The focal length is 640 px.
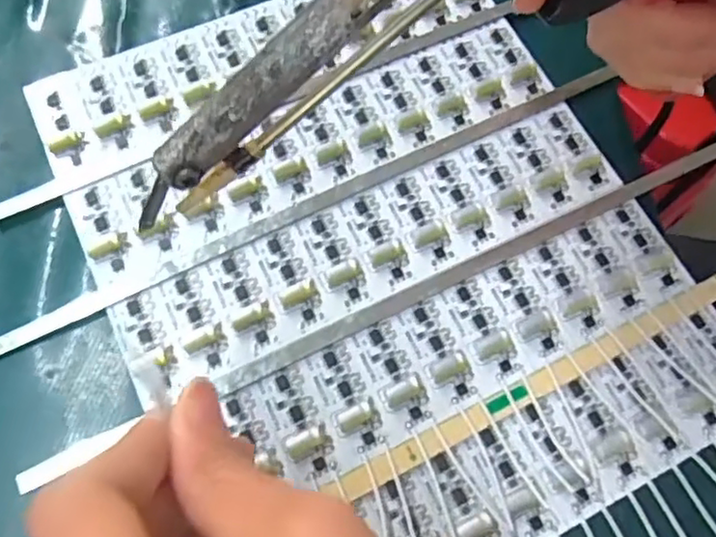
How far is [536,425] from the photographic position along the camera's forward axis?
222 mm

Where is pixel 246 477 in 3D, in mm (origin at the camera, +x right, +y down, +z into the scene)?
(-25, 47, 147)

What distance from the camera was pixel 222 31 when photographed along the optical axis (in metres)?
0.263

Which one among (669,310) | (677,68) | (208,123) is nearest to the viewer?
(208,123)

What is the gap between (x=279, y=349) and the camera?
22.4cm

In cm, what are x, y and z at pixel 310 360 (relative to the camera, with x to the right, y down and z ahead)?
(-1.7, 3.2, 22.5)

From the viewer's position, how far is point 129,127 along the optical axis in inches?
9.71

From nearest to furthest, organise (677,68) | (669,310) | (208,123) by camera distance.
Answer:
(208,123) < (677,68) < (669,310)

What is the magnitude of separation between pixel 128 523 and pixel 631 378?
0.176m

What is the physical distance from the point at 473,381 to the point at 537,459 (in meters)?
0.032

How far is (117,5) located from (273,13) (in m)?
0.070

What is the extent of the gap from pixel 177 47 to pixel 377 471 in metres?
0.183

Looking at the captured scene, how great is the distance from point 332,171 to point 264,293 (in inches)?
2.16

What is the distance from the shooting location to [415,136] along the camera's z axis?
25.5 centimetres

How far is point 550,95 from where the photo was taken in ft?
0.873

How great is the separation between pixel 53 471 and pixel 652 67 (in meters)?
0.236

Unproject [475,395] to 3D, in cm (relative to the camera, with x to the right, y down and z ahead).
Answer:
(4.0, 4.3, 22.4)

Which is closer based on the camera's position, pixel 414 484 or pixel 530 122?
pixel 414 484

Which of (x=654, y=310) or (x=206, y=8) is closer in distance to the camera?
(x=654, y=310)

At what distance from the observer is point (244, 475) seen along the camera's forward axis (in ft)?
0.482

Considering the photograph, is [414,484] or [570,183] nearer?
[414,484]

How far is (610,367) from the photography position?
23.0 centimetres

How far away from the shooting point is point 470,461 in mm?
217
